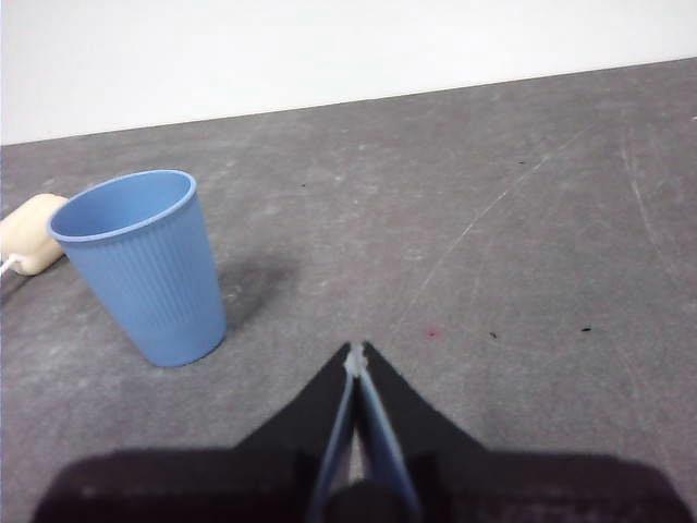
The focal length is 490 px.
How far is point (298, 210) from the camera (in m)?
0.470
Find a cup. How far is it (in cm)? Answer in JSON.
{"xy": [132, 233], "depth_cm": 25.1}
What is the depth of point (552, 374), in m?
0.263
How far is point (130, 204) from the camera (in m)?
0.314
